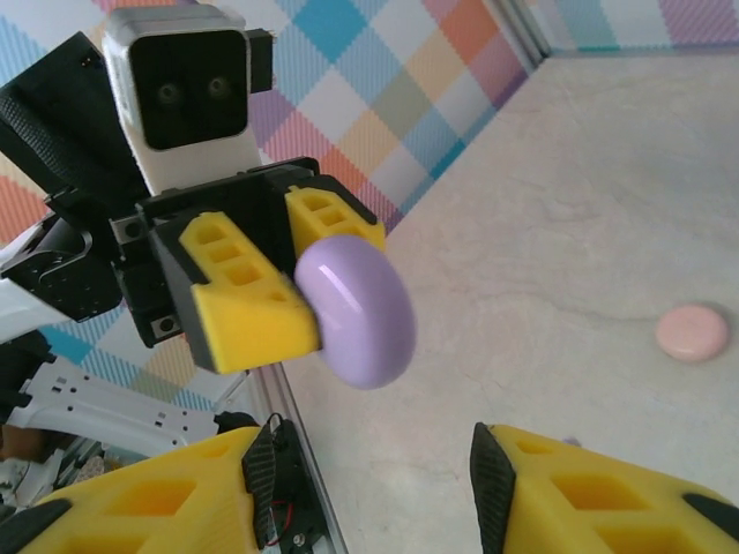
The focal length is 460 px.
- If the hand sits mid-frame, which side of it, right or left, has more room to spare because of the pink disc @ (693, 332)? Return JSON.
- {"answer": "left"}
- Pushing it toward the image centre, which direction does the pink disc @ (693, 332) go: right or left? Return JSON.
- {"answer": "left"}
